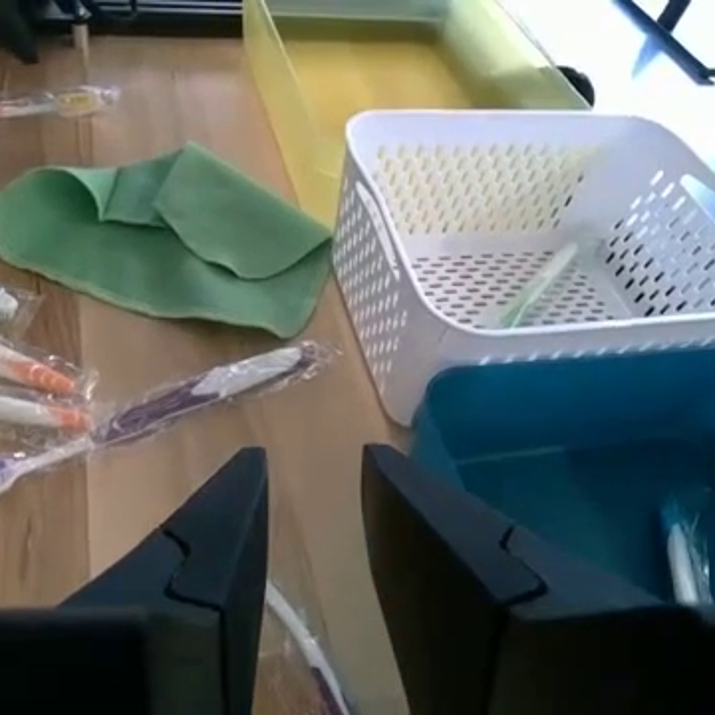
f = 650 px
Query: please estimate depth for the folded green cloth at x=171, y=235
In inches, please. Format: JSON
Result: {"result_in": 14.2}
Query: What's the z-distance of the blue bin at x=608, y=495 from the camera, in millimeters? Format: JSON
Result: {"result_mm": 298}
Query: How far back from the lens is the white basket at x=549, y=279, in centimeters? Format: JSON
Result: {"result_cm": 36.7}
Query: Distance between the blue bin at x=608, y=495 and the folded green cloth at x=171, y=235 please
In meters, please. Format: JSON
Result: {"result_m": 0.258}
